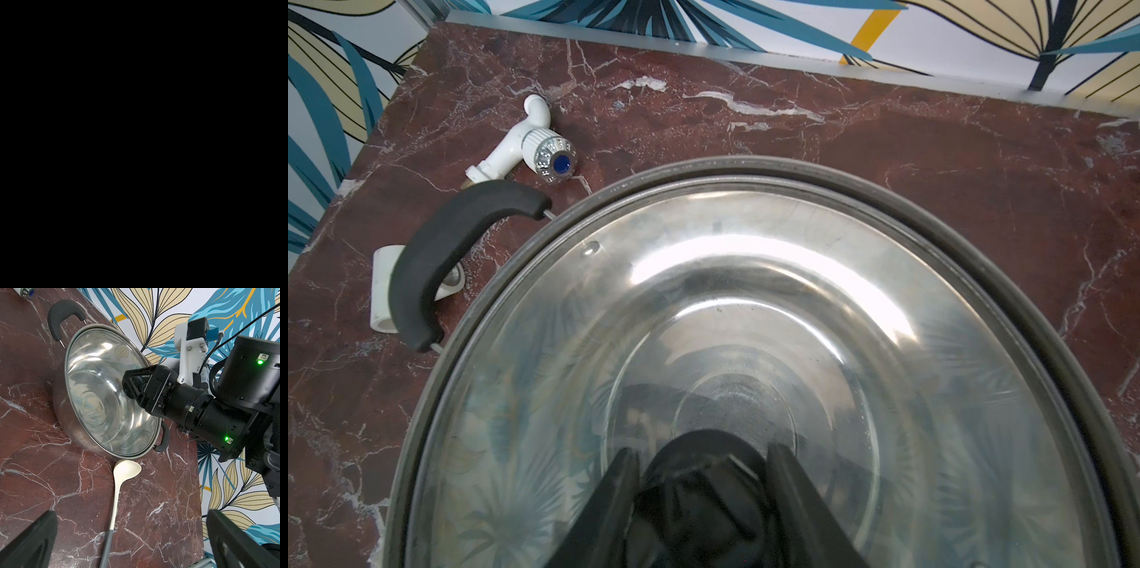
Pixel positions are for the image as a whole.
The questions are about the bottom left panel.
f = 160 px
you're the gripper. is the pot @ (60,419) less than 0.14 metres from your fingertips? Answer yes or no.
No

